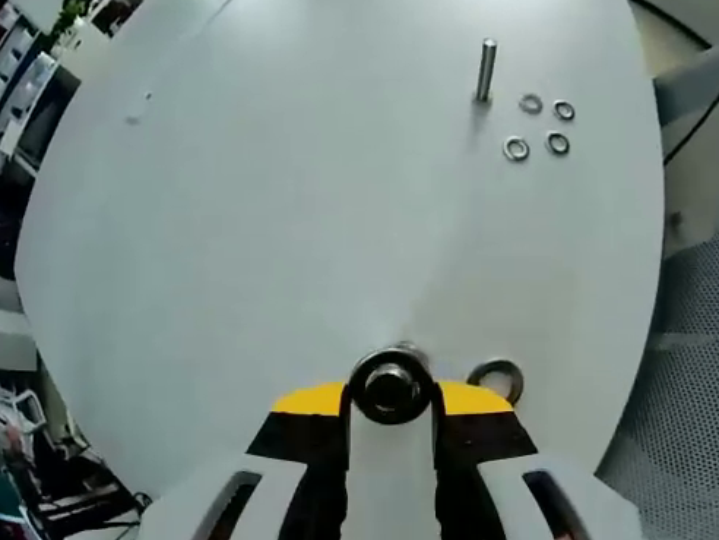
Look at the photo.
<question>So which is further, the worktop at (293,185) or the washer at (390,388)? Answer in a sentence.</question>
<answer>Between the worktop at (293,185) and the washer at (390,388), the object deeper in the scene is the worktop.</answer>
<question>What distance separates the point at (303,32) from the camera? Round it. Answer in a sentence.</question>
<answer>The point at (303,32) has a depth from the camera of 25 centimeters.</answer>
<question>Now determine: the point at (331,436) or the point at (335,372), which is farther from the camera? Answer in a sentence.</question>
<answer>From the camera's viewpoint, the farther of the point at (331,436) and the point at (335,372) is the point at (335,372).</answer>
<question>What is the distance between the camera and the point at (241,278)? Round it. Answer in a sentence.</question>
<answer>The z-distance from the camera to the point at (241,278) is 22 centimeters.</answer>
<question>Estimate the distance between the camera and the point at (278,215). Round it. Answer in a sentence.</question>
<answer>From the look of it, the point at (278,215) is 22 centimeters from the camera.</answer>
<question>How far is it from the worktop at (293,185) over to the washer at (390,388)? Round it. Answer in a sentence.</question>
<answer>The actual distance between the worktop at (293,185) and the washer at (390,388) is close to 16 centimeters.</answer>
<question>Depth to the point at (268,322), please. Round it. Answer in a sentence.</question>
<answer>Along the camera's viewing axis, the point at (268,322) is 21 centimeters out.</answer>
